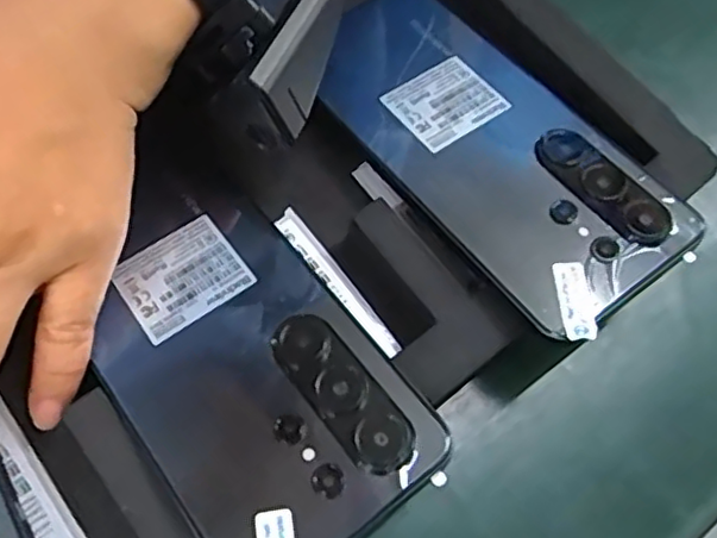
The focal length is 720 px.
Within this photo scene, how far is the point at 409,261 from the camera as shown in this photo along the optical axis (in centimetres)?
25.9

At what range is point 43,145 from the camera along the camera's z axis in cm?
21.1

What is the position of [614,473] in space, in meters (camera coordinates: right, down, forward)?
(0.095, 0.076, 0.272)

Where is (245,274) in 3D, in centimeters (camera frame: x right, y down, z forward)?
(-3.9, 0.2, 25.0)

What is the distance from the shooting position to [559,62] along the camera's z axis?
0.30 meters

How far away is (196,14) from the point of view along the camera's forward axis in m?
0.23

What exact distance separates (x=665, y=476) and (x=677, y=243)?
89 millimetres

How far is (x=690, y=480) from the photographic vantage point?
273 mm

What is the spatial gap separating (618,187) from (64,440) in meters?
0.21

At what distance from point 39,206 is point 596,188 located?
18.7cm

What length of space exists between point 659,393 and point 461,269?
9.5 centimetres

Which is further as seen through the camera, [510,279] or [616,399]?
[616,399]

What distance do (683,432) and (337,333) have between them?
0.473 feet

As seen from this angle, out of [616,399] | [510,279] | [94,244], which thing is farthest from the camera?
[616,399]

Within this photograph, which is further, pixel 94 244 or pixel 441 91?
pixel 441 91

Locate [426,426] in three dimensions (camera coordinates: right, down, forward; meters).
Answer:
(0.021, 0.048, 0.222)

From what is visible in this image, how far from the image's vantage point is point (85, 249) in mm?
221

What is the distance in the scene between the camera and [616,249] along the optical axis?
0.827 feet

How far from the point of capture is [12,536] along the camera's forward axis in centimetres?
20.9

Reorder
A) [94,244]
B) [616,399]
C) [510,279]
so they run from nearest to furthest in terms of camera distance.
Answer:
[94,244]
[510,279]
[616,399]

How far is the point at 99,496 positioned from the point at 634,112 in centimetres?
24.6

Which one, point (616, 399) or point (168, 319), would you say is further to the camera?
point (616, 399)

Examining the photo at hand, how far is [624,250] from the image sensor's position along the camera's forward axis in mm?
251
